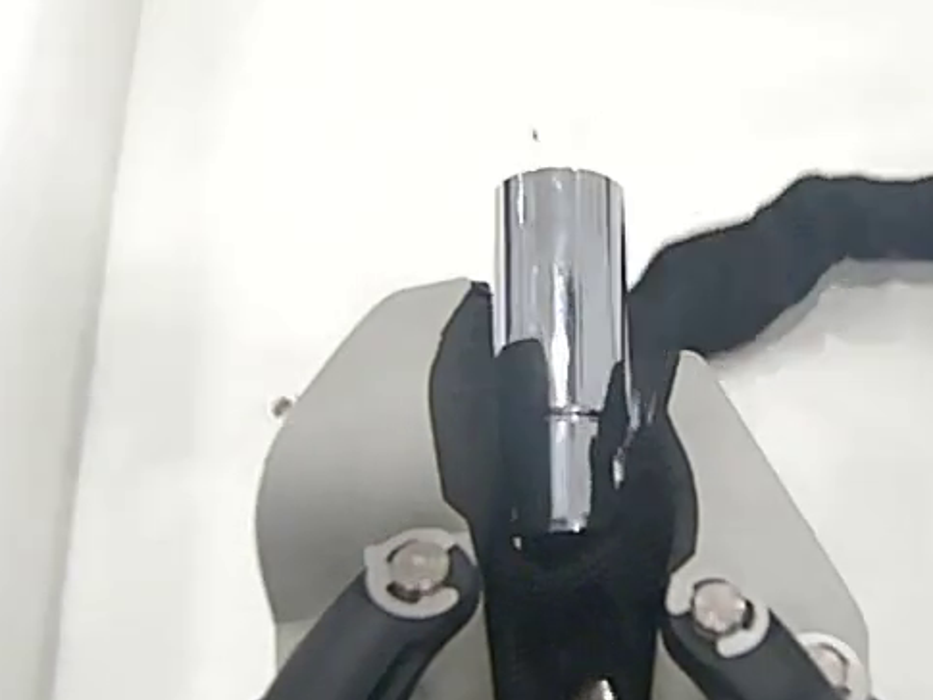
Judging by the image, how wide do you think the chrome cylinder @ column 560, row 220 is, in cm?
Best guess: 1.7 centimetres.

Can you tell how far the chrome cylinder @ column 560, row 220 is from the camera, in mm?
Close to 130 millimetres.

